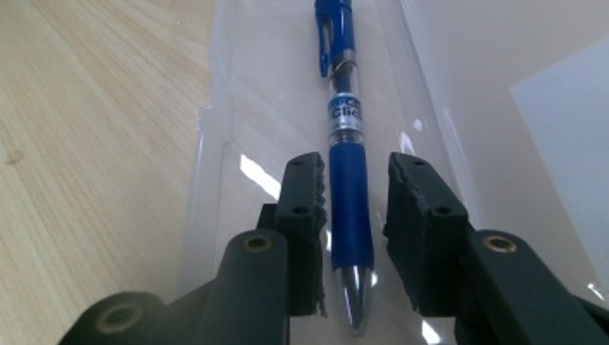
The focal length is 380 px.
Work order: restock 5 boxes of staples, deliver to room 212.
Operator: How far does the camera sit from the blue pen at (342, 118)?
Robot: 12.2 cm
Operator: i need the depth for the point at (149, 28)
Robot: 17.4 cm
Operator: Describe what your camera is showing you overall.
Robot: A blue click pen with a clear section and a silver tip lies in a translucent plastic tray. My two dark gripper jaws are on either side of it, and a light wood-grain surface is visible to the left.
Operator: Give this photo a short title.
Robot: Blue pen between gripper jaws
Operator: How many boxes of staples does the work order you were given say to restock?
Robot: The work order says to restock 5 boxes of staples.
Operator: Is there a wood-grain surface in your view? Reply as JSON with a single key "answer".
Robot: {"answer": "yes"}
